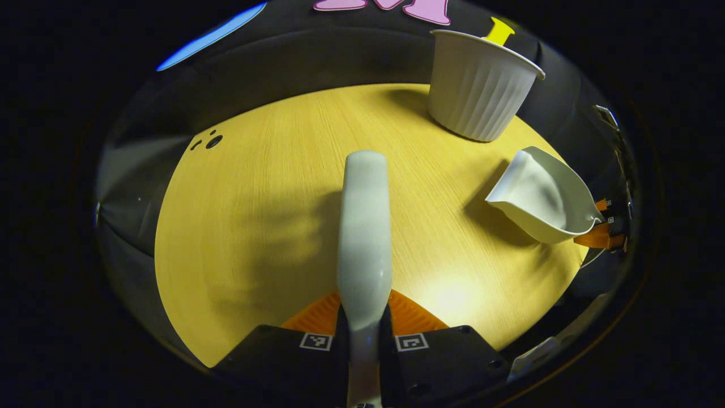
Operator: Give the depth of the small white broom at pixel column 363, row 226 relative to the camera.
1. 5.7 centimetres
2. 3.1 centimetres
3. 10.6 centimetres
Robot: 3. 10.6 centimetres
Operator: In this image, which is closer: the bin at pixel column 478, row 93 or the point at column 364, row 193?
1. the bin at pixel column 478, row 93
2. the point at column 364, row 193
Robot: 2. the point at column 364, row 193
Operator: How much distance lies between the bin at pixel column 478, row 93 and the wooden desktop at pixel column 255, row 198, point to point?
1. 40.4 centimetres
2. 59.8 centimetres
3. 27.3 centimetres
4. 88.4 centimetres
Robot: 1. 40.4 centimetres
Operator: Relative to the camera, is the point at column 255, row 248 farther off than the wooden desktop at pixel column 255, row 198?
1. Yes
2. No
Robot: 2. No
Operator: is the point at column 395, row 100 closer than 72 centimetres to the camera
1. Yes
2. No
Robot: 1. Yes
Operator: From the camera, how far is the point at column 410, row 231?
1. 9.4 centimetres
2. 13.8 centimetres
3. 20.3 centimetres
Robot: 3. 20.3 centimetres
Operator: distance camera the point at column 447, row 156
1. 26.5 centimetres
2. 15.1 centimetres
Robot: 1. 26.5 centimetres
